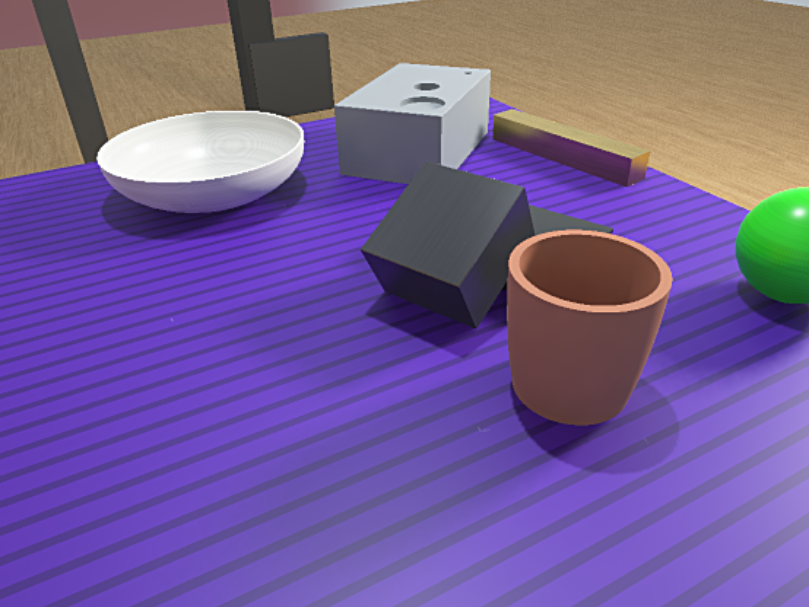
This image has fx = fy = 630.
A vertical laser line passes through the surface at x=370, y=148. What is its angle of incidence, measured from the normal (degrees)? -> 90
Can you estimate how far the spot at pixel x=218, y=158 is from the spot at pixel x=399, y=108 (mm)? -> 178
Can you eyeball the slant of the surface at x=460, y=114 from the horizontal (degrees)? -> 90
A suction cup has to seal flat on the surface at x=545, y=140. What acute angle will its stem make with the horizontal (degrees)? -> 1
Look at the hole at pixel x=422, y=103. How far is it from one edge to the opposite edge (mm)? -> 38
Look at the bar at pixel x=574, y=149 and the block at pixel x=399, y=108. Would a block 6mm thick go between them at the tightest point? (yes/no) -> yes
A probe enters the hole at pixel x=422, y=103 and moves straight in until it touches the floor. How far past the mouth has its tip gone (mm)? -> 5
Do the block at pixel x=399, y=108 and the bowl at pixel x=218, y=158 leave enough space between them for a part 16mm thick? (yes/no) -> yes
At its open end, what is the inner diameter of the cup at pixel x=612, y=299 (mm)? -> 61
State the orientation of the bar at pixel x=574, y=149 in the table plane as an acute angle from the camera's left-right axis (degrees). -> 51
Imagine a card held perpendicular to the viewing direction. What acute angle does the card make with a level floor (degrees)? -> 55
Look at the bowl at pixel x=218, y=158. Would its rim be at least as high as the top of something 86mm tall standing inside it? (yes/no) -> no
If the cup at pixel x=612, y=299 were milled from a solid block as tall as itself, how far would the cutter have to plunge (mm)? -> 66
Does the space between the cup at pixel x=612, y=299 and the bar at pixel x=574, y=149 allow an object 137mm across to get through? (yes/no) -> yes
